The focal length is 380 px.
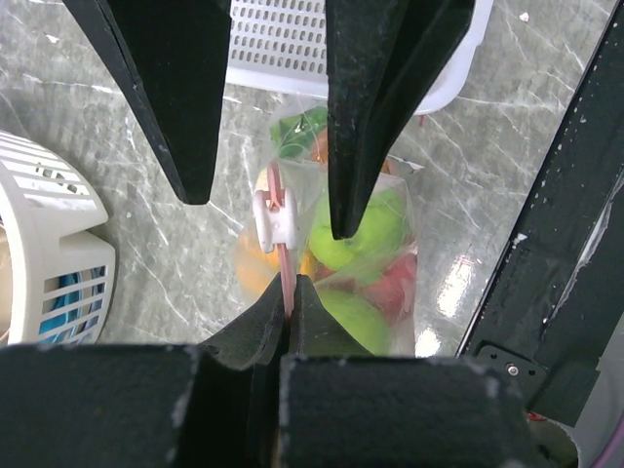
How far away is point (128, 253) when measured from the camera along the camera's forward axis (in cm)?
49.4

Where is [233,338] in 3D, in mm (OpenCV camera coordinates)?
(-17, 22, 83)

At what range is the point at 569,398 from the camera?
38.9 centimetres

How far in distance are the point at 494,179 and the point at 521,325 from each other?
0.15 metres

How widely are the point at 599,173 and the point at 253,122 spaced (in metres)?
0.37

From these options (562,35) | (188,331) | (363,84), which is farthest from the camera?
(188,331)

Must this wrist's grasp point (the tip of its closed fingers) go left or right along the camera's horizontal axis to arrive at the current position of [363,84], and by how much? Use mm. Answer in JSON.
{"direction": "right", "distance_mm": 18}

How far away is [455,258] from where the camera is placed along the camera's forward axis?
40.9 cm

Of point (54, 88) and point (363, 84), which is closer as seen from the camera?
point (363, 84)

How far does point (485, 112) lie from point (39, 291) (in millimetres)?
475

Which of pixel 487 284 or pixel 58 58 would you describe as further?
pixel 58 58

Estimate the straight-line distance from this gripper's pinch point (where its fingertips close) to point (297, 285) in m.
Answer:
0.02

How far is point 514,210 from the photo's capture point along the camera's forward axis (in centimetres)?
39.3

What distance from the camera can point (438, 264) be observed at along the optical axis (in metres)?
0.41

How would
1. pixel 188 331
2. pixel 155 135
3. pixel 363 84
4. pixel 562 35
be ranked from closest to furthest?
pixel 363 84
pixel 155 135
pixel 562 35
pixel 188 331

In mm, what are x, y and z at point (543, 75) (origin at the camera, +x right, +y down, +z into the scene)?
(233, -161, 378)

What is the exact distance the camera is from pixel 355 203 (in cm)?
10.8

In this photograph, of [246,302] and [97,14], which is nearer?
[97,14]

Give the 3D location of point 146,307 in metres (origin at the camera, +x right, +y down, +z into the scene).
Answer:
(-0.213, 0.092, 0.494)

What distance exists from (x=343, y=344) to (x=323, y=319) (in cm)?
1.6

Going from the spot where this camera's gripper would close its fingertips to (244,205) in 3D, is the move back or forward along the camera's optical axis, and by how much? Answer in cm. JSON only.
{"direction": "forward", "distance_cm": 30.7}

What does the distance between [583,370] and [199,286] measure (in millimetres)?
433

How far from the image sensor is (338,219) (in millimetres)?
113

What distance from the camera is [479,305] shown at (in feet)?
1.34

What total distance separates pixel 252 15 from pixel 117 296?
390 millimetres

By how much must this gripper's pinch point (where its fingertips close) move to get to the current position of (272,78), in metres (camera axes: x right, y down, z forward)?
(-0.027, -0.156, 0.183)

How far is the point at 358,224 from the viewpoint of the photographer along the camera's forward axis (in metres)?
0.12
